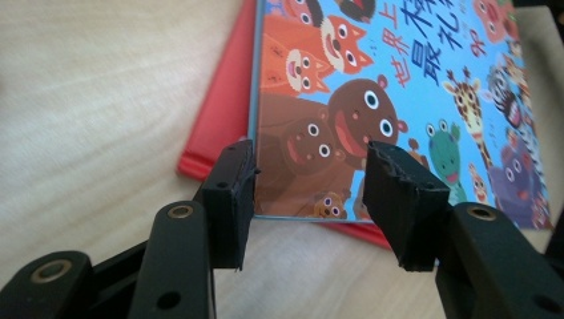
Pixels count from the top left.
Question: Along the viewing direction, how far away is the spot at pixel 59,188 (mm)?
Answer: I'd estimate 97mm.

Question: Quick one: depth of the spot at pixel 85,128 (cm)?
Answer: I'd estimate 10.3cm.

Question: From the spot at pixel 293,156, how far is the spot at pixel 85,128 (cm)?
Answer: Somewhere around 8.1cm.

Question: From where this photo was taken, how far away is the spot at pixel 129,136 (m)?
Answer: Estimated at 0.110m.

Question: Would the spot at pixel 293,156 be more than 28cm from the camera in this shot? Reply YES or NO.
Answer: NO

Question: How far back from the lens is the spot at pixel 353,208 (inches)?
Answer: It's 5.6in away.

